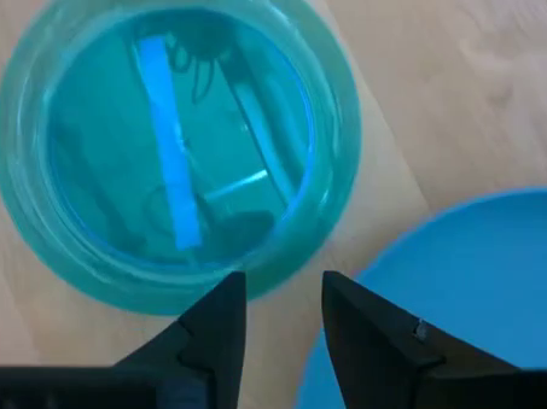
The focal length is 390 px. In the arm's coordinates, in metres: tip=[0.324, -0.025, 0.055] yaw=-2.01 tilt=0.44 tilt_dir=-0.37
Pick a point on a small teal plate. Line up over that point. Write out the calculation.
Small teal plate: at (104, 157)
Spot straight below the gripper: (272, 275)
Gap right in the image ≈ -0.077 m
Gap up in the image ≈ 0.052 m
Image right, in the arm's axes = (cos(yaw), sin(yaw)) = (cos(-2.01), sin(-2.01)) = (-0.425, -0.905)
Image up, in the arm's axes = (-sin(yaw), cos(yaw)) = (0.905, -0.425)
Move = gap right × image right + gap up × image up = -0.077 × (-0.425, -0.905) + 0.052 × (0.905, -0.425) = (0.080, 0.048) m
Goal = tip + move = (0.324, -0.025) + (0.080, 0.048) = (0.404, 0.023) m
Length of the move = √(0.080² + 0.048²) = 0.093 m
Lined up to begin with (within 0.02 m)? 0.093 ≥ 0.02, so no
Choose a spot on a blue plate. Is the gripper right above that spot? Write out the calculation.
Blue plate: at (483, 315)
Spot straight below the gripper: (272, 275)
Gap right in the image ≈ 0.094 m
Gap up in the image ≈ -0.018 m
Image right, in the arm's axes = (cos(yaw), sin(yaw)) = (cos(-2.01), sin(-2.01)) = (-0.425, -0.905)
Image up, in the arm's axes = (-sin(yaw), cos(yaw)) = (0.905, -0.425)
Move = gap right × image right + gap up × image up = 0.094 × (-0.425, -0.905) + (-0.018) × (0.905, -0.425) = (-0.056, -0.077) m
Goal = tip + move = (0.324, -0.025) + (-0.056, -0.077) = (0.268, -0.102) m
Length of the move = √((-0.056)² + (-0.077)²) = 0.095 m
Lined up (within 0.02 m)? 0.095 ≥ 0.02, so no
